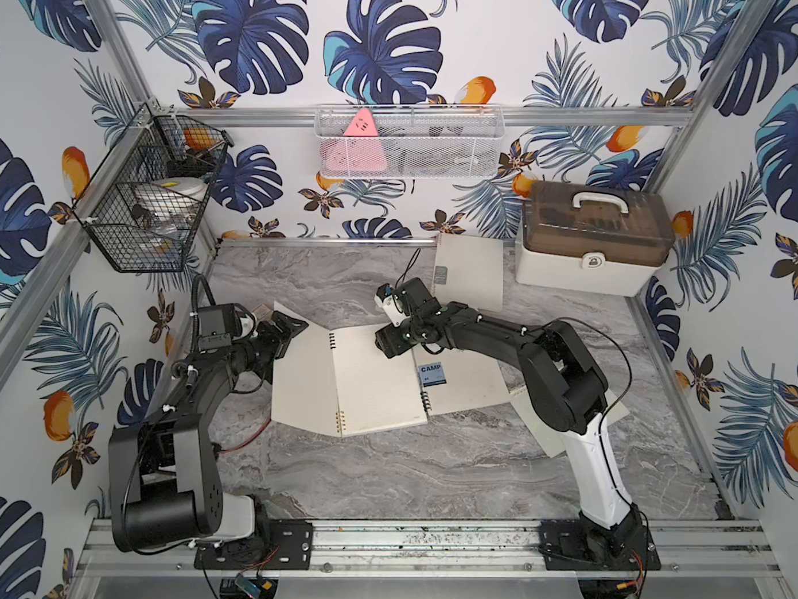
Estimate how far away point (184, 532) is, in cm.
43.4
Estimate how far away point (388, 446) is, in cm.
87.9
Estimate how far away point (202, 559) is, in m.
0.754
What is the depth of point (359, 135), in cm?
92.1
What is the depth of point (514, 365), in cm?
62.8
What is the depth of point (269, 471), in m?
0.845
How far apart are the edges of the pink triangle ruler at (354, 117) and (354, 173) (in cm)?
11.4
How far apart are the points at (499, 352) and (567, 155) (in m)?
0.640
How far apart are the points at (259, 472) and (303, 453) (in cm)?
9.0
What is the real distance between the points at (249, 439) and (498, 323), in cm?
57.1
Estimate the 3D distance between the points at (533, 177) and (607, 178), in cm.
18.9
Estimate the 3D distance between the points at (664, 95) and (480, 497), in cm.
92.7
